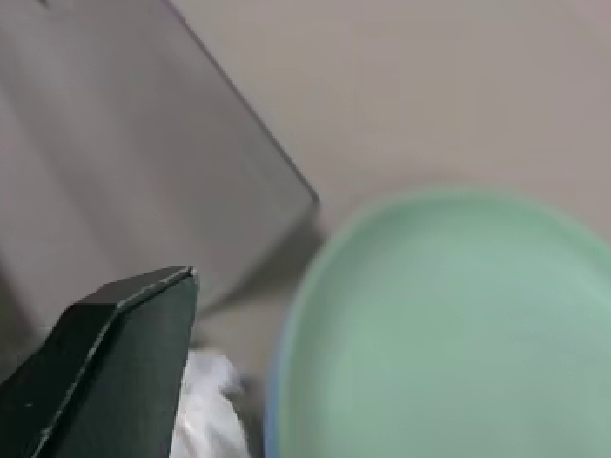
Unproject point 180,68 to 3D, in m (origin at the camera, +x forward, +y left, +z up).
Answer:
(0.226, 0.041, 0.052)

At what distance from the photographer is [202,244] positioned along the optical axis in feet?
0.747

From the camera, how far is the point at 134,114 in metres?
0.248

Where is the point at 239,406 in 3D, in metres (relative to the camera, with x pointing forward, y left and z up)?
(0.200, 0.019, -0.051)

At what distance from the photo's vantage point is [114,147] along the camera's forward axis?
9.32 inches

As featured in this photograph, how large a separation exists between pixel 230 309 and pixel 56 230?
2.28 inches

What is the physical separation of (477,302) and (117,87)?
153 millimetres

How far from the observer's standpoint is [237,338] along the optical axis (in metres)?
0.216

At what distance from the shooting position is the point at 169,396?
0.096 metres

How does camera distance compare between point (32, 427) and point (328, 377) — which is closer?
point (32, 427)

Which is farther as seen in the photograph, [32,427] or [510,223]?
[510,223]

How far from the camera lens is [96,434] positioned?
70 mm

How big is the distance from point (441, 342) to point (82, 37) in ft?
0.566

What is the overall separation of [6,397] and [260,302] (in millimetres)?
159

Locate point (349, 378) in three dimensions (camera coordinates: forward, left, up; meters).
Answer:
(0.210, -0.014, -0.046)

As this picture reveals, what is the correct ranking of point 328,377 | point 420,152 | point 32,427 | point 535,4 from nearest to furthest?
point 32,427
point 328,377
point 420,152
point 535,4

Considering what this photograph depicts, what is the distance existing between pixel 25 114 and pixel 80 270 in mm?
61

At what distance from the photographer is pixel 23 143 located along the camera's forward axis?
0.224m

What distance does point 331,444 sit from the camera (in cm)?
19.8

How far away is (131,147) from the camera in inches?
9.44

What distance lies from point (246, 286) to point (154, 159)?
2.21 inches

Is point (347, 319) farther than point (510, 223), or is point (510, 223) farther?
point (510, 223)

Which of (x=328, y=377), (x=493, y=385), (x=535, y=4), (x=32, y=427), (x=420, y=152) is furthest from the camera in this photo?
(x=535, y=4)
